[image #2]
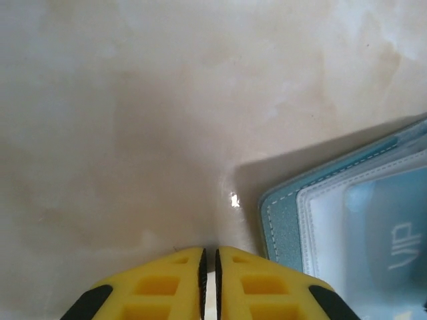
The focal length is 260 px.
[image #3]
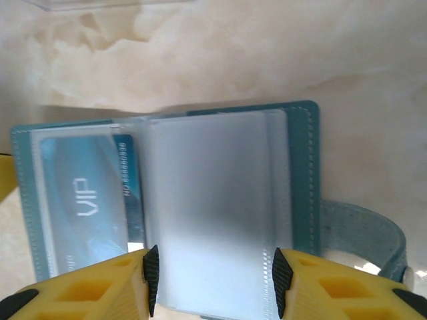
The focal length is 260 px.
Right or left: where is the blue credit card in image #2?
Right
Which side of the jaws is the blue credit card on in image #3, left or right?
Left
